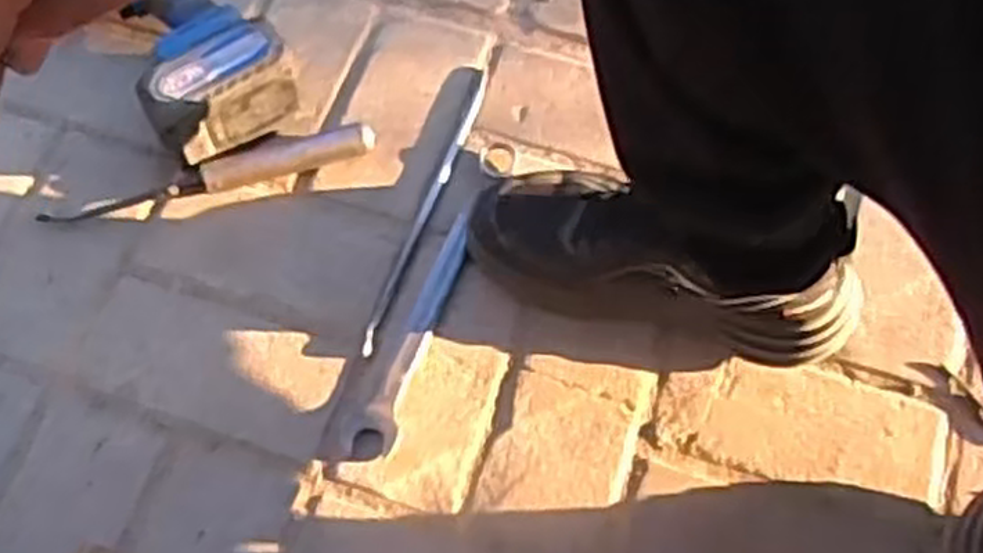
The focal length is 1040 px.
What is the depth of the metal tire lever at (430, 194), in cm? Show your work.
Edge pixels: (488, 67), (361, 361)
True span parallel to the image plane ≈ 24.3 cm
Apparent span = √((488 - 361)² + (361 - 67)²) = 320 px
Depth = focal length · true span / apparent span = 1040 · 24.3 / 320 = 79.0 cm
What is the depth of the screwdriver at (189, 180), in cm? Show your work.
Edge pixels: (36, 214), (375, 136)
True span parallel to the image plane ≈ 26.2 cm
Apparent span = √((375 - 36)² + (214 - 136)²) = 348 px
Depth = focal length · true span / apparent span = 1040 · 26.2 / 348 = 78.3 cm
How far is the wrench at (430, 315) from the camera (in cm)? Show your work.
Edge pixels: (494, 143), (359, 465)
True span parallel to the image plane ≈ 25.3 cm
Apparent span = √((494 - 359)² + (465 - 143)²) = 349 px
Depth = focal length · true span / apparent span = 1040 · 25.3 / 349 = 75.4 cm
